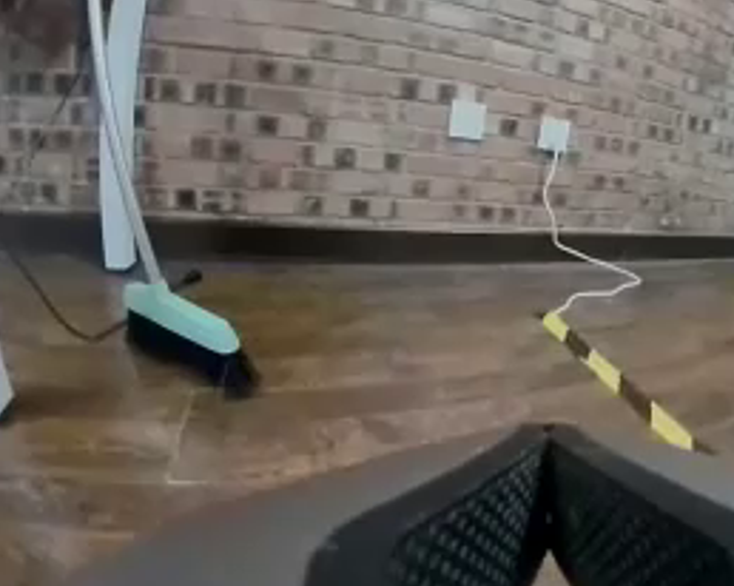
Prompt: Let me check the distance from the spot at pixel (x=650, y=209) to the spot at pixel (x=593, y=371). Report lengths in cm. Roughly is fine. Use a full sentence.
Response: The actual distance between the spot at pixel (x=650, y=209) and the spot at pixel (x=593, y=371) is close to 81 centimetres.

Prompt: hey which is further back, the spot at pixel (x=593, y=371) or the spot at pixel (x=206, y=263)
Use a full sentence.
Response: Between the spot at pixel (x=593, y=371) and the spot at pixel (x=206, y=263), the more distant from the lens is the spot at pixel (x=206, y=263).

Prompt: Range to the spot at pixel (x=459, y=197), in cm? Roughly is fine. Use a full sentence.
Response: The spot at pixel (x=459, y=197) has a depth from the camera of 107 centimetres.

Prompt: The spot at pixel (x=476, y=89) and the spot at pixel (x=650, y=209): how much farther off is the second one, in cm? Roughly is fine. Use a full sentence.
Response: Subtracting the depth of the spot at pixel (x=476, y=89) from that of the spot at pixel (x=650, y=209) gives 18 centimetres.

Prompt: The spot at pixel (x=499, y=214): less than 84 centimetres from camera? (yes/no)
Response: No

Prompt: Q: distance between the spot at pixel (x=499, y=214) and the spot at pixel (x=459, y=197), in cm? Roughly is fine. Use a full sentence.
Response: The spot at pixel (x=499, y=214) and the spot at pixel (x=459, y=197) sit about 13 centimetres from each other.

